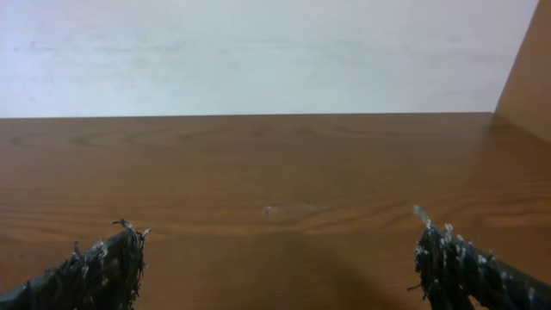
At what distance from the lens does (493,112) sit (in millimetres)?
649

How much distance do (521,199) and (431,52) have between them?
1.084 feet

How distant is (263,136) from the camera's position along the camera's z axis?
53.4cm

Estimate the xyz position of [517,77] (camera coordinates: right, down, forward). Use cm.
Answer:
(52.6, -16.4, 59.3)

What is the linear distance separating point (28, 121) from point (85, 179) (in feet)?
1.006

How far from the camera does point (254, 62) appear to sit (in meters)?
0.559

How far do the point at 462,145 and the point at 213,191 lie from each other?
1.494 ft

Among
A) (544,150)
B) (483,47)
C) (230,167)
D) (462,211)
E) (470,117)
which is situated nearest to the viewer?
(462,211)

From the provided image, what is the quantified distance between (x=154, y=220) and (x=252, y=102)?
13.30 inches

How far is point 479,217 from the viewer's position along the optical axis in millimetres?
350

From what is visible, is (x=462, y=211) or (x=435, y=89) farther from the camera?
(x=435, y=89)

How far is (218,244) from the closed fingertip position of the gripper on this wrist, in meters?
0.232

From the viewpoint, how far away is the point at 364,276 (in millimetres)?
275

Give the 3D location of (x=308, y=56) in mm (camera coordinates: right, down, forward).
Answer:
(72, -194, 558)

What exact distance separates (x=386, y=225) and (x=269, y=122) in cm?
32.4

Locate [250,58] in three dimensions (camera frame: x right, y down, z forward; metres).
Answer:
(-0.044, -0.190, 0.555)

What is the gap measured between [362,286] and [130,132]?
0.484m

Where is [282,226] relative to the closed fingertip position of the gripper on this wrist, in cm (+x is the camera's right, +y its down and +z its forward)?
(1.2, 5.2, 23.9)

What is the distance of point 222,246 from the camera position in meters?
0.306

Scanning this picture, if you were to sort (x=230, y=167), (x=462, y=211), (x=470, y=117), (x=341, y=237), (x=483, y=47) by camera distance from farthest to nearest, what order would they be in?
(x=470, y=117)
(x=483, y=47)
(x=230, y=167)
(x=462, y=211)
(x=341, y=237)

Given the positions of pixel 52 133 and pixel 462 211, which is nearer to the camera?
pixel 462 211

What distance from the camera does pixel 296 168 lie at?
0.442m

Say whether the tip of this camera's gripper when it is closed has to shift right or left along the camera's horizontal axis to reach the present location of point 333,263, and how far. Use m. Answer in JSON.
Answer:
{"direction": "right", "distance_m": 0.063}

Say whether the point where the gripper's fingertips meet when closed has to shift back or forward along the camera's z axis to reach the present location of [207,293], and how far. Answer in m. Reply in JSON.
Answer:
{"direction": "forward", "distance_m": 0.164}

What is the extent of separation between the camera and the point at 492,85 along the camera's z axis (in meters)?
0.612

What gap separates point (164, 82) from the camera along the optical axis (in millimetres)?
570

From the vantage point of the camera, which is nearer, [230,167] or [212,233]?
[212,233]
